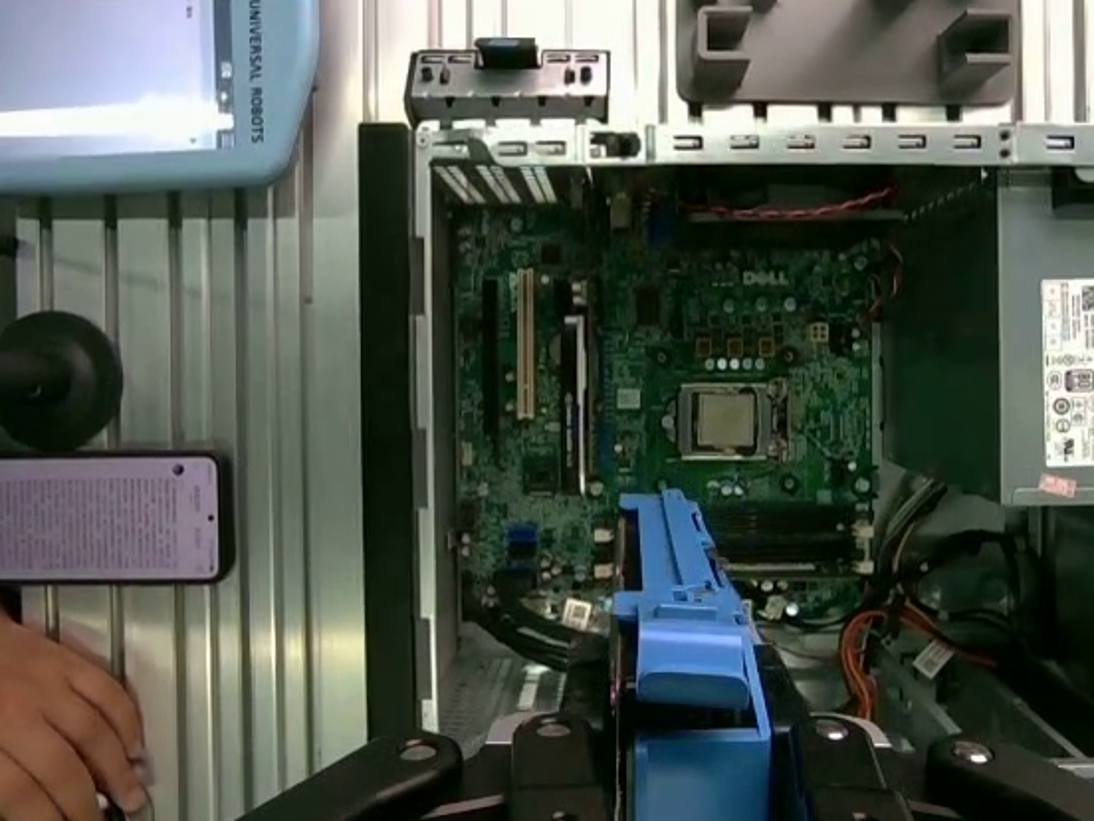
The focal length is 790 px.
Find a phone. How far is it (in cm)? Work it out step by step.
Location: (90, 514)
Endpoints: (115, 453), (115, 582)
Size in pixels = 582 - 453 = 129 px
Real size: about 7.6 cm
Depth = focal length * real size / size in pixels = 790 * 7.6 / 129 = 46.5 cm
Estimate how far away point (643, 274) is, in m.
0.459
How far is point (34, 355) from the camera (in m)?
0.443
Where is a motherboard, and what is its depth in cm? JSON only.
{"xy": [633, 363], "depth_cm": 45.8}
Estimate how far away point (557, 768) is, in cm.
9.8
